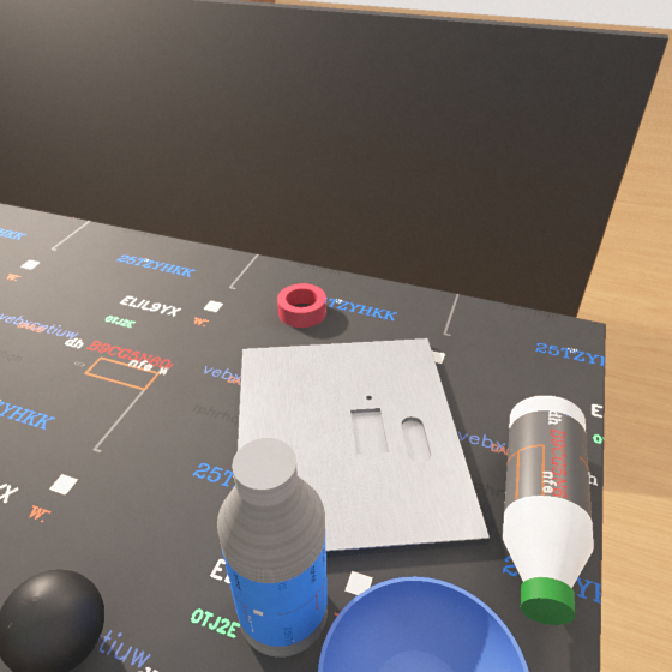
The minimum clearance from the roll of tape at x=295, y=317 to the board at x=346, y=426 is 1.4 in.
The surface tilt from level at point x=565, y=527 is 28 deg.
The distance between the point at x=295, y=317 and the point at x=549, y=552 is 12.5 in.
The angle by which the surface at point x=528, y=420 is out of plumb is 50 deg.
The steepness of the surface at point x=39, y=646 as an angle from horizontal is 50 deg.
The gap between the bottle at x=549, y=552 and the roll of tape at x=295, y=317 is 8.4 in.
